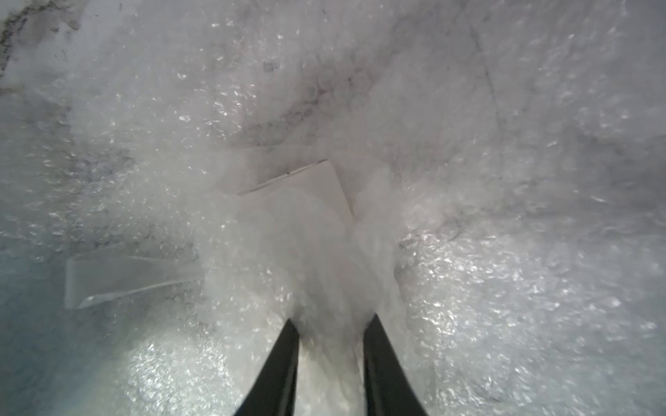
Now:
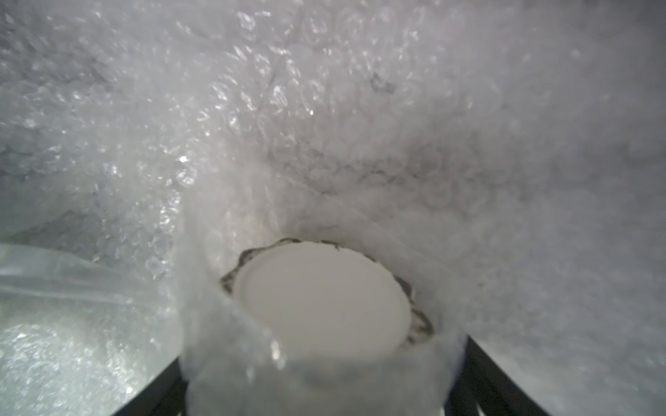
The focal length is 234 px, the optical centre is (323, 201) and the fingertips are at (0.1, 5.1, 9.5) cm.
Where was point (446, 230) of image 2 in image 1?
[346, 122]
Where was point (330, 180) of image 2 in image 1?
[270, 135]
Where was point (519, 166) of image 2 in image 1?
[358, 62]
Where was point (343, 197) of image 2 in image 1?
[282, 141]
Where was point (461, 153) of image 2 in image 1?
[325, 74]
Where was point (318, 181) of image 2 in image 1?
[264, 140]
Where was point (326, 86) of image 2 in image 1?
[240, 84]
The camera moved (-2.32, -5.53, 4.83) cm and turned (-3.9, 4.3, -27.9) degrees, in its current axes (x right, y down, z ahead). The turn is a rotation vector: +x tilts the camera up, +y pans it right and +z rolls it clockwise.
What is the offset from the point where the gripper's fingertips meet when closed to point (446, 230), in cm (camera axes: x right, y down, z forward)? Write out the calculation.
In image 1: (346, 122)
Lens distortion: small, but non-square pixels can throw off triangulation
Estimated depth: about 9.1 cm
Right of the camera = (x - centre x) * depth / focal length = (446 - 323) * 9.1 / 234 = 4.8 cm
Down from the camera = (y - centre y) * depth / focal length = (230 - 201) * 9.1 / 234 = 1.1 cm
Offset = (right, down, depth) - fingertips = (4.8, 1.1, 9.1) - (0.1, 5.1, 9.5) = (4.7, -4.0, -0.4) cm
Between the fingers? no
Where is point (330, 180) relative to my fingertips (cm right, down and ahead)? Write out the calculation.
In image 1: (270, 135)
Lens distortion: small
Without the rotation = (270, 135) rotated by (3.9, -4.3, 27.9) degrees = (293, 95)
Disparity in y = 95 - 180 = -85 px
Pixels from centre = 95 - 201 = -106 px
Depth = (focal length * move down - pixels from centre * move ahead) / disparity = (234 * (-5.53) - (-106) * 4.83) / (-85) = (-1294.02 - (-511.98)) / (-85) = -782.04 / (-85) = 9.2 cm
Right of the camera = (x - centre x) * depth / focal length = (330 - 323) * 9.2 / 234 = 0.3 cm
Down from the camera = (y - centre y) * depth / focal length = (180 - 201) * 9.2 / 234 = -0.8 cm
Offset = (right, down, depth) - fingertips = (0.3, -0.8, 9.2) - (0.1, 5.1, 9.5) = (0.2, -5.9, -0.3) cm
Between the fingers? no
